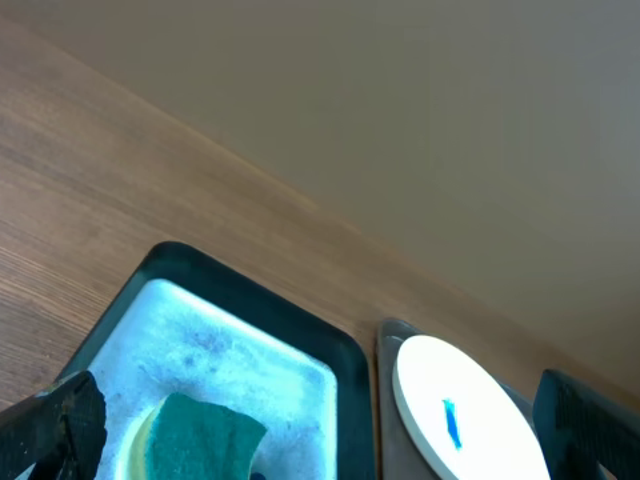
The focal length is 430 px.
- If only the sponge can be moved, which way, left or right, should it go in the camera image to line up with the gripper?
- right
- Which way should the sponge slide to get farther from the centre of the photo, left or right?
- left
